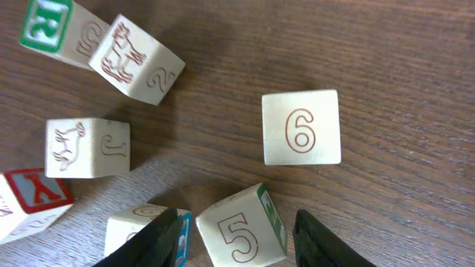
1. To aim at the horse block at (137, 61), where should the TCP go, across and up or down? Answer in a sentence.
For a straight-on approach to the horse block at (137, 61), shift the end effector 4.7 cm to the left and 5.4 cm up.
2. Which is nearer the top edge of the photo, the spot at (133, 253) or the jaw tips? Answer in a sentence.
The jaw tips are closer to the top edge than the spot at (133, 253).
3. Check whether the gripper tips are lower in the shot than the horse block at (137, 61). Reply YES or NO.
YES.
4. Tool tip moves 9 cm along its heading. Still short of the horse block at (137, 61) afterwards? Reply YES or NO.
NO.
